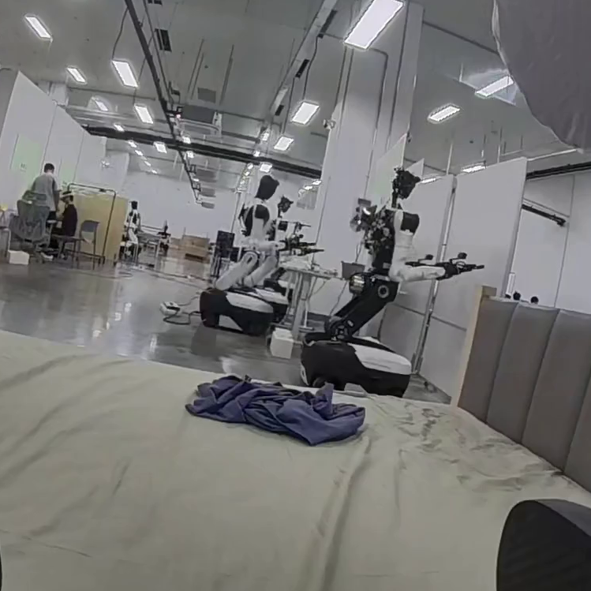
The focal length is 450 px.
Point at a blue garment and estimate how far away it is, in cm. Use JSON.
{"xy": [282, 410], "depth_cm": 84.0}
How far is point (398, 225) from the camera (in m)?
2.58
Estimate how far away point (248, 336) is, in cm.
420.5
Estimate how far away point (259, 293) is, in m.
4.76
